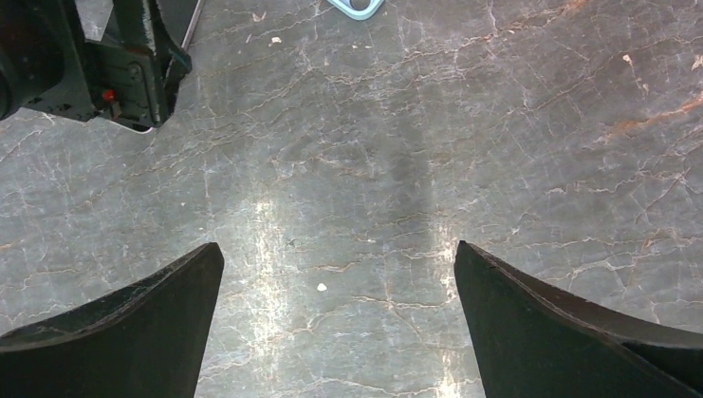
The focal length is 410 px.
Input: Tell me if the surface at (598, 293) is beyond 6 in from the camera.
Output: Yes
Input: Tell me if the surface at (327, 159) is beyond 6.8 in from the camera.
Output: Yes
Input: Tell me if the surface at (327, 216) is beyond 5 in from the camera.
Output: Yes
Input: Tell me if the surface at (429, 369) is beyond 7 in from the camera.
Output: Yes
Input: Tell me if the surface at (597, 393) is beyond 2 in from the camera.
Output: Yes
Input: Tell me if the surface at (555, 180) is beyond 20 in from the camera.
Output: No
